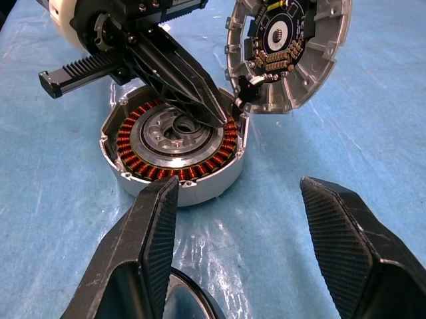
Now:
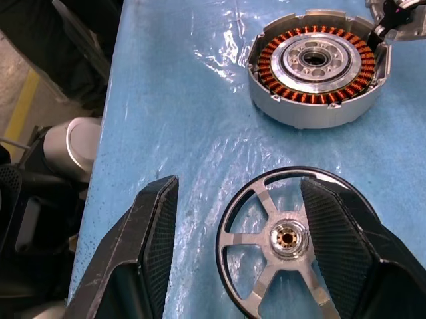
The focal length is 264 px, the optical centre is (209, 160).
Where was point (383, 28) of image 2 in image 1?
[240, 100]
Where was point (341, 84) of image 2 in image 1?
[202, 157]
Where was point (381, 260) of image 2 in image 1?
on the gripper
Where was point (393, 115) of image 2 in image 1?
[261, 185]
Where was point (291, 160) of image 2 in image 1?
hidden
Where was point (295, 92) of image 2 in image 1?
[153, 166]
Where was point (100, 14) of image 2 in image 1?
out of view
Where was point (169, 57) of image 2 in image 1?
[30, 121]
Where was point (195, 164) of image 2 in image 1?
[34, 260]
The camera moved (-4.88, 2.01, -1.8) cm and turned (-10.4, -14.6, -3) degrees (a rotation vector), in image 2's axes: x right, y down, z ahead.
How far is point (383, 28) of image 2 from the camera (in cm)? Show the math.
Match in image 1: (240, 100)
Lens distortion: small
With the camera's turn undone = (240, 100) rotated by (10.4, 14.6, 3) degrees = (322, 44)
Shift in x = 322 − 383 = -61 px
Pixels from centre = 322 − 209 = 113 px
Depth = (focal length × move right − pixels from centre × move ahead) / shift = (264 × (-4.88) − 113 × (-1.8)) / (-61) = (-1288.32 − (-203.4)) / (-61) = -1084.92 / (-61) = 17.8 cm
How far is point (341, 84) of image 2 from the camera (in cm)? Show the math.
Match in image 1: (202, 157)
Lens distortion: small
With the camera's turn undone = (202, 157) rotated by (10.4, 14.6, 3) degrees = (273, 109)
Shift in x = 273 − 341 = -68 px
Pixels from centre = 273 − 209 = 64 px
Depth = (focal length × move right − pixels from centre × move ahead) / shift = (264 × (-4.88) − 64 × (-1.8)) / (-68) = (-1288.32 − (-115.2)) / (-68) = -1173.12 / (-68) = 17.3 cm
